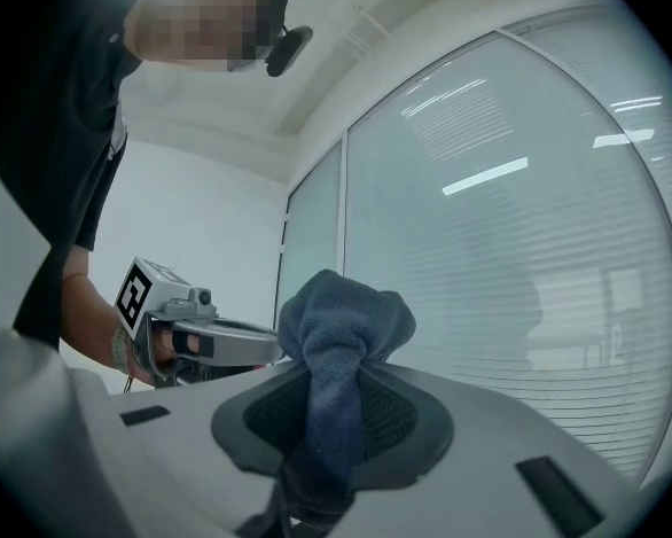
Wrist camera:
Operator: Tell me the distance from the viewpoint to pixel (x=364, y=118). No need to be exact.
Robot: About 34 in.
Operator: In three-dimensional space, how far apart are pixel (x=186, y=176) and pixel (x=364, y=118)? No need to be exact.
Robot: About 60 in.
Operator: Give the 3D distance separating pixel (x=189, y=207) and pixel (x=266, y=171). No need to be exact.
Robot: About 34 in.
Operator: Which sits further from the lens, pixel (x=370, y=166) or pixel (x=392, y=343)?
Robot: Pixel (x=370, y=166).
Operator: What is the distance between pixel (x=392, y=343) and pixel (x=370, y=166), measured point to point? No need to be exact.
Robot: About 33 in.
